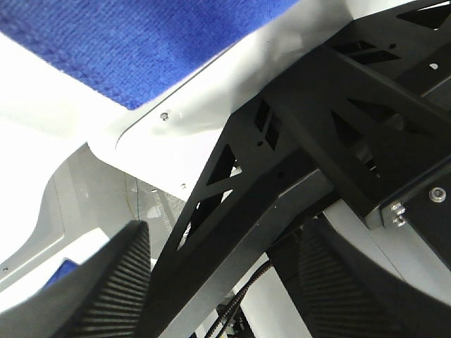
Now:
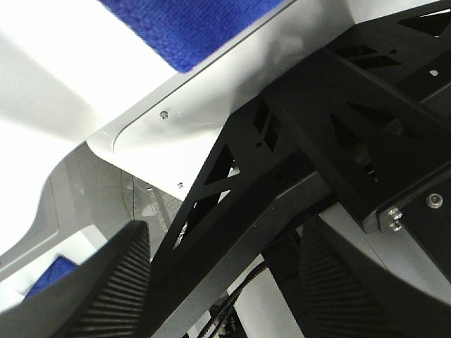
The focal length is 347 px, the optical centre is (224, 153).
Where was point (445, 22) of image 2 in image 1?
[445, 14]
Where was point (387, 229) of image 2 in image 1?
[390, 224]
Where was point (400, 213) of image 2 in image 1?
[403, 208]
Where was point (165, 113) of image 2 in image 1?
[166, 114]
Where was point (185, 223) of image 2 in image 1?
[189, 223]
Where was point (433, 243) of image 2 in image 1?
[437, 238]
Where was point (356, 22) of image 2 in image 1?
[354, 17]
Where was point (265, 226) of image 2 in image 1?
[268, 225]
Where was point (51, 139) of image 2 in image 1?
[49, 144]
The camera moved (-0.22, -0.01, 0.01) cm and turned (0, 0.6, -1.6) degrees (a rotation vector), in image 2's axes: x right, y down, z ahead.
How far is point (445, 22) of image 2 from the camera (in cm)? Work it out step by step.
Same point in image 1: (445, 14)
Lens distortion: small
With the camera's turn undone = (445, 14) rotated by (0, -0.6, 1.6) degrees = (444, 21)
Disparity in x = 444 − 445 = -1 px, too small to triangulate
Estimated depth ≈ 31.6 cm
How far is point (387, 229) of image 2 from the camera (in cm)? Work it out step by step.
Same point in image 1: (390, 224)
Lens distortion: small
With the camera's turn undone = (390, 224) rotated by (0, -0.6, 1.6) degrees = (384, 228)
Disparity in x = 384 − 387 = -3 px, too small to triangulate
Estimated depth ≈ 26.4 cm
